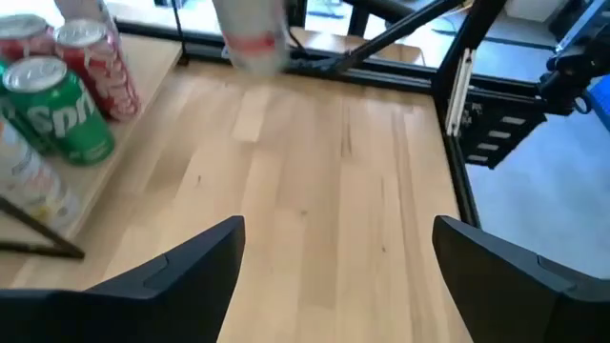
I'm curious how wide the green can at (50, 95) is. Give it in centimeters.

6.8 cm or so.

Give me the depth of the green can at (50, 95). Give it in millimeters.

Looks like 311 mm.

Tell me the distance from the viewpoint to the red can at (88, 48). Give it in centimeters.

It's about 35.7 cm away.

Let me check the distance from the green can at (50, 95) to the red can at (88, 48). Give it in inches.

About 3.2 in, straight-line.

